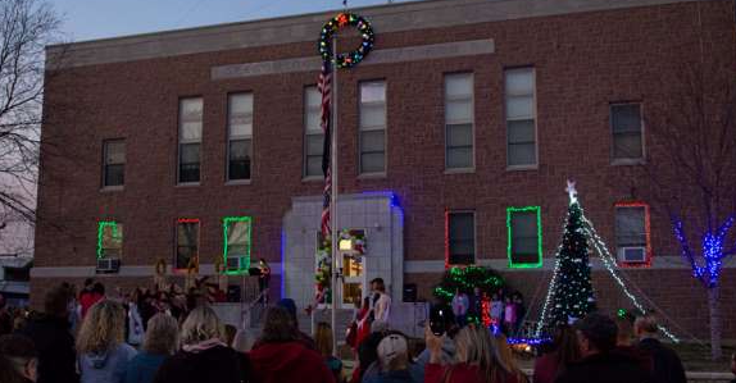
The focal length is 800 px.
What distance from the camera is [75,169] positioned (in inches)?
1166

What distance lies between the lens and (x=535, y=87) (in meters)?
24.9

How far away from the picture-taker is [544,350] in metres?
7.65

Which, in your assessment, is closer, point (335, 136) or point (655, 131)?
point (335, 136)

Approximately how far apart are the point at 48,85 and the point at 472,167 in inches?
622

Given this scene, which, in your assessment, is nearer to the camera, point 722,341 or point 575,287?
point 575,287

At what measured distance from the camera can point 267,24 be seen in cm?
2759

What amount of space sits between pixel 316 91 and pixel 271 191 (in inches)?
147

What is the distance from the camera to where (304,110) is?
27.0 metres

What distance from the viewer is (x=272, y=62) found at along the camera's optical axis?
90.4 feet

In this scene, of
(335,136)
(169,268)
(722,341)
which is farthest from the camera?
(169,268)

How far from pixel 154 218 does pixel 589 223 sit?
48.6 ft

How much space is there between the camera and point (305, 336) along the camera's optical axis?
6154mm

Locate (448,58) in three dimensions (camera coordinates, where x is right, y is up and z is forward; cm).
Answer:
(257, 427, 2555)

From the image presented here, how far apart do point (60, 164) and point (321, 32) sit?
11.2 meters

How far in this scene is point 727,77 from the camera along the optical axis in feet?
74.9

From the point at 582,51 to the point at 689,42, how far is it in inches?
119

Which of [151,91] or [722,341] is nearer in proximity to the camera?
[722,341]

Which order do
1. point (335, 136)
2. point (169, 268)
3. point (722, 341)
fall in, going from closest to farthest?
point (335, 136) < point (722, 341) < point (169, 268)

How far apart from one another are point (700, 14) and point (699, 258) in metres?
7.18

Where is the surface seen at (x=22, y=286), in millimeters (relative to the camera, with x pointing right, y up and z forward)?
(-20341, -5586, 46758)

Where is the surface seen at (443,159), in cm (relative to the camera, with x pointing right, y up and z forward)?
(238, 102, 2530)

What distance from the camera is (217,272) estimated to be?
26.5 metres
